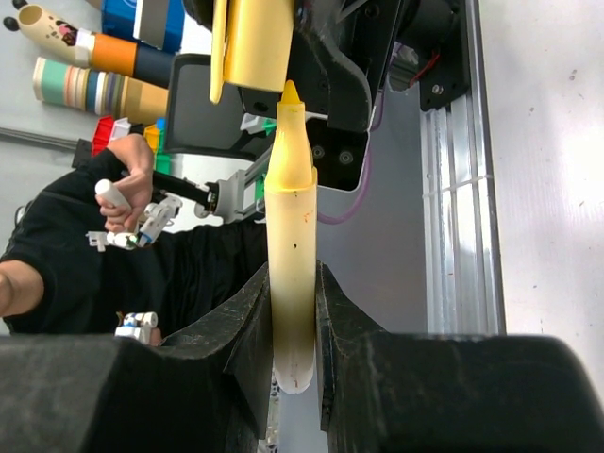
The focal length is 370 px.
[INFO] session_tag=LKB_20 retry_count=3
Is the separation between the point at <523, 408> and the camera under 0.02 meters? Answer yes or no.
no
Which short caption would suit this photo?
A robot gripper's close-up view at a busy workbench, with a person sitting nearby.
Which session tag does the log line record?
LKB_20
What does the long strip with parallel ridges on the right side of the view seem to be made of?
It seems to be made of silvery metal.
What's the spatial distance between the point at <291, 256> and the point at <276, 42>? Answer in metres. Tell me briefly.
It comes to 0.057 meters.
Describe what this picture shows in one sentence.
A black gripper holds a pale yellow, pointed marker-like object above a workspace, while a person in dark clothing sits nearby holding a white device, with rolls of tape and other robot parts around.
